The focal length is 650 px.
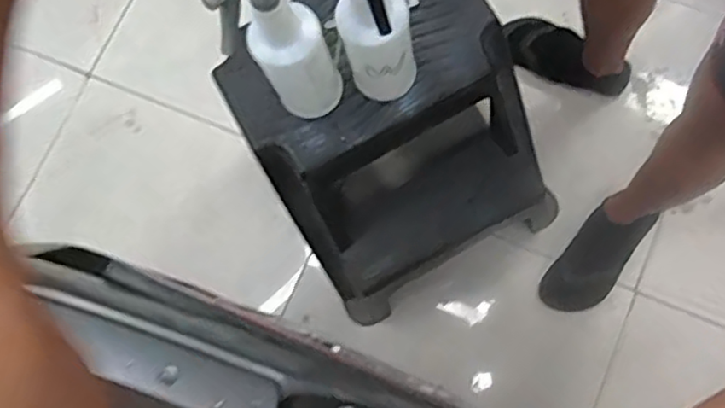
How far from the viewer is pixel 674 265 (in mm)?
1171

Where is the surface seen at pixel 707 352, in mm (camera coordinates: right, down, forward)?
(626, 268, 1097)

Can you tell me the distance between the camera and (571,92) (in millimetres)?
1274

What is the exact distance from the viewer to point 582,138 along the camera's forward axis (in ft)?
4.145

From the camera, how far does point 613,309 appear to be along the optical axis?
45.57 inches

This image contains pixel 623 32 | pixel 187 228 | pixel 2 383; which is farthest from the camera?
pixel 187 228

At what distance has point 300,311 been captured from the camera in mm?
1237

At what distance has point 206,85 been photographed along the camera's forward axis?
4.692 ft

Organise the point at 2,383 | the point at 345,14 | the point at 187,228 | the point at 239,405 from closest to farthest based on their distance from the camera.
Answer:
the point at 2,383, the point at 239,405, the point at 345,14, the point at 187,228

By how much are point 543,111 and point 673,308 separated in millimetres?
457

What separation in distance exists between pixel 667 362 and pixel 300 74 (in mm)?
808

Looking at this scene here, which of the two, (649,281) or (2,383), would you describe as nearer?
(2,383)

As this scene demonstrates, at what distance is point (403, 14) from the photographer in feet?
2.467

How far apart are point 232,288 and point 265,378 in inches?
42.83

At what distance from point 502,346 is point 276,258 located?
1.825 ft

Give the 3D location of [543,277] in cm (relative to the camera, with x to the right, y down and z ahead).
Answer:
(34.3, 13.9, 117.4)

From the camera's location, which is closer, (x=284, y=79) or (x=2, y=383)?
(x=2, y=383)

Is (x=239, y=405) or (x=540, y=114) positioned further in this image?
(x=540, y=114)

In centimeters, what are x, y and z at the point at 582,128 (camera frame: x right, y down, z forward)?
(44.6, -15.0, 126.8)

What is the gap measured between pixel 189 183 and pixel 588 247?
0.829 m

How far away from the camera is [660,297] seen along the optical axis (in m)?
1.155

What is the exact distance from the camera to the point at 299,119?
0.918 metres

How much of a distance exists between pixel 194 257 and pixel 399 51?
793 mm
